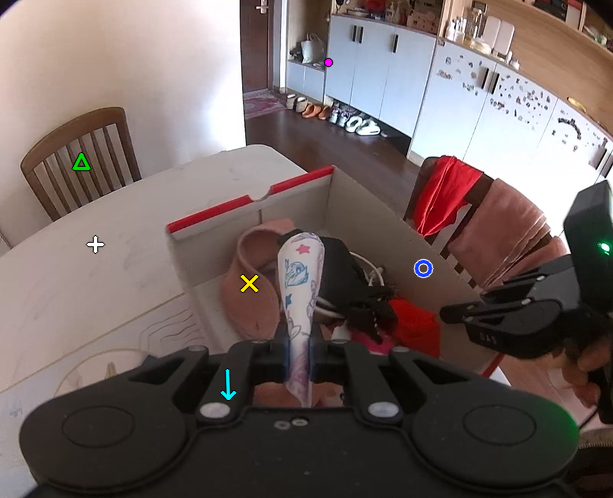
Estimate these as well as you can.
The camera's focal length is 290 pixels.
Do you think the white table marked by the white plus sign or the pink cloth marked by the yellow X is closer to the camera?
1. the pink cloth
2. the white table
1
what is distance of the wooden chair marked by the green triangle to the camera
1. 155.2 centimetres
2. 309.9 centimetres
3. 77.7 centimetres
3
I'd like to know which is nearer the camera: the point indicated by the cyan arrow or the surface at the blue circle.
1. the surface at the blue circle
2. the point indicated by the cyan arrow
2
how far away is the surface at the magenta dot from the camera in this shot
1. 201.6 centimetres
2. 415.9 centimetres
1
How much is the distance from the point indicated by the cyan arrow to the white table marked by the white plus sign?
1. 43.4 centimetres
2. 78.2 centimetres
1
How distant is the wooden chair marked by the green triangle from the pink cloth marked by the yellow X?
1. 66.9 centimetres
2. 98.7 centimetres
2
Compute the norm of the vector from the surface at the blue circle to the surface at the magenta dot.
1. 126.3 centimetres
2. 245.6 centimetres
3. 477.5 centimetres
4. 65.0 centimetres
2
